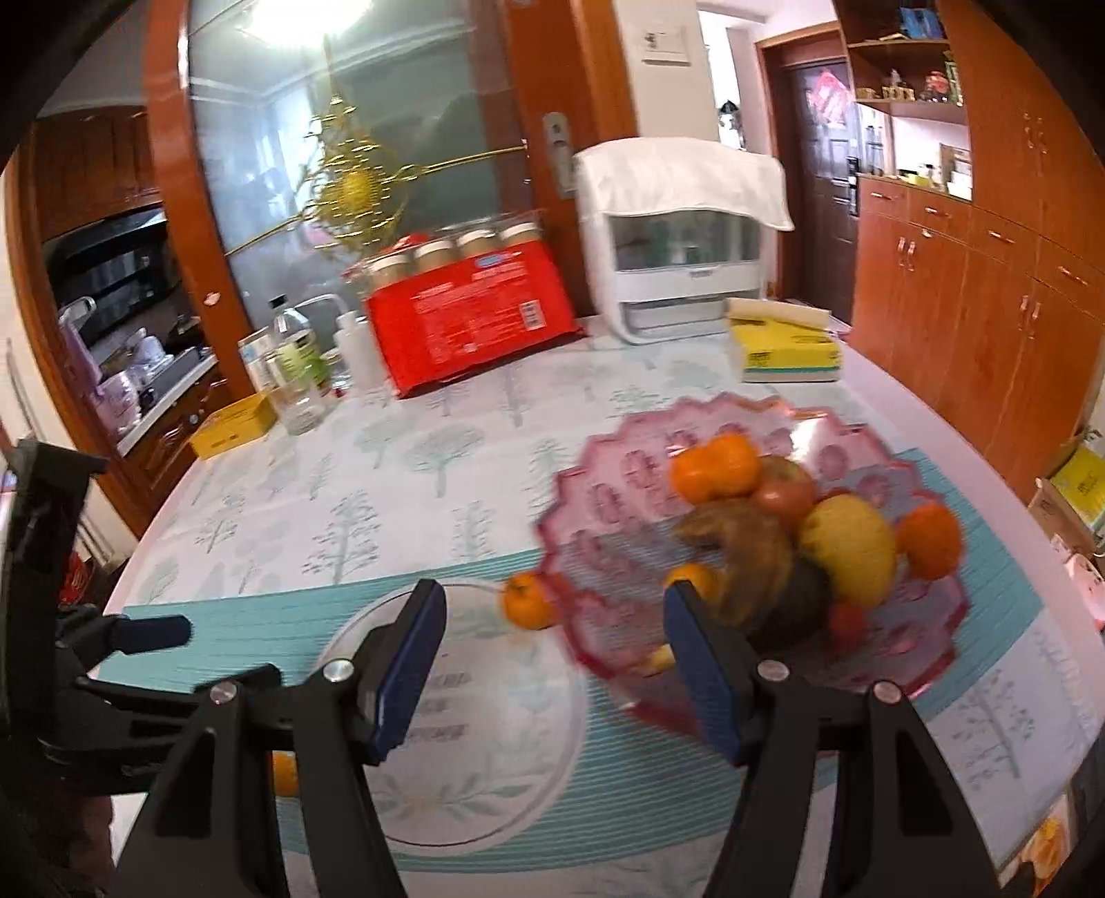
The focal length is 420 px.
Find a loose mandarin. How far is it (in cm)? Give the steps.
Position in the image: (528, 603)
Endpoints: (515, 574), (537, 630)
Apparent size = sqrt((537 - 515)**2 + (630 - 574)**2) = 60 px
True size ~ 3.9 cm
Distance = focal length * true size / apparent size = 420 * 3.9 / 60 = 27.3 cm
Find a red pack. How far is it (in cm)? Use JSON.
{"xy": [471, 325], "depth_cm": 55.4}
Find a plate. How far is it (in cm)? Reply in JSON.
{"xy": [608, 497], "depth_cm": 29.3}
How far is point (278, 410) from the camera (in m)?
0.54
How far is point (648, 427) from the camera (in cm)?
32.1
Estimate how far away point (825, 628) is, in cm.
18.6
